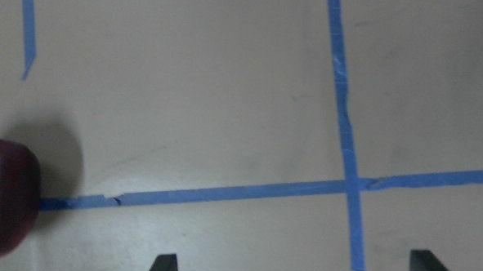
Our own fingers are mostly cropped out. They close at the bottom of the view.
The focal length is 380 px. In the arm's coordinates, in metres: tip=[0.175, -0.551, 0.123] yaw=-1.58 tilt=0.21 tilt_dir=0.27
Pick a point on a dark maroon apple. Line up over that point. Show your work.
Dark maroon apple: at (19, 163)
Going straight down, the gripper lands at: (291, 216)
Gap right in the picture ~ -0.196 m
Gap up in the picture ~ 0.045 m
Picture right, in the arm's axes = (cos(yaw), sin(yaw)) = (cos(-1.58), sin(-1.58)) = (-0.009, -1.000)
Picture up, in the arm's axes = (-sin(yaw), cos(yaw)) = (1.000, -0.009)
Move = gap right * picture right + gap up * picture up = -0.196 * (-0.009, -1.000) + 0.045 * (1.000, -0.009) = (0.047, 0.196) m
Target = tip + move = (0.175, -0.551) + (0.047, 0.196) = (0.222, -0.355) m
Length of the move = sqrt(0.047**2 + 0.196**2) = 0.202 m
Already lined up (within 0.02 m)? 0.202 >= 0.02, so no
